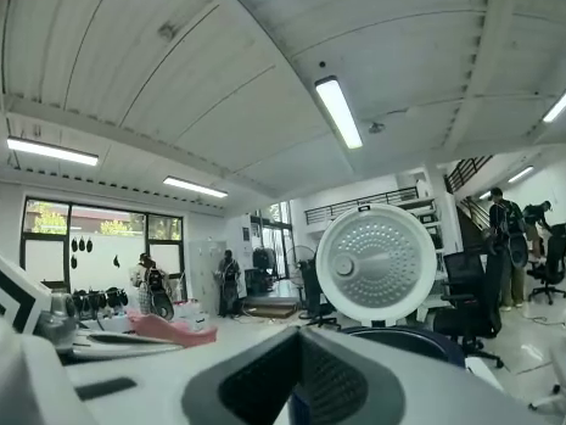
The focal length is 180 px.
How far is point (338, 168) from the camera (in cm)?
353.2
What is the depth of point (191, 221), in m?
4.301
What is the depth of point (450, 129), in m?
2.318
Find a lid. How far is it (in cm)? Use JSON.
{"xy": [375, 263], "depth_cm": 40.1}
